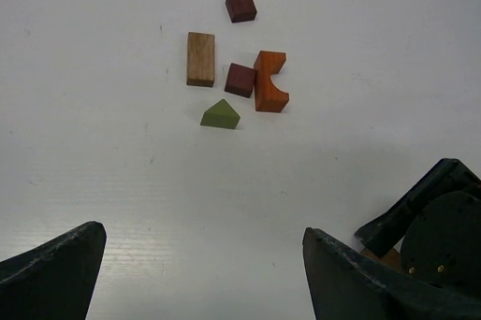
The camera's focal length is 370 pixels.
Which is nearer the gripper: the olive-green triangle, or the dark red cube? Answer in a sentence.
It's the olive-green triangle that's closer.
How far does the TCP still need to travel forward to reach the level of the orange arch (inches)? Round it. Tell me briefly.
10in more.
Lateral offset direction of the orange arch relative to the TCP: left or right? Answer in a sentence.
Pretty sure it's right.
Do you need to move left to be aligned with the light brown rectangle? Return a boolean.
True
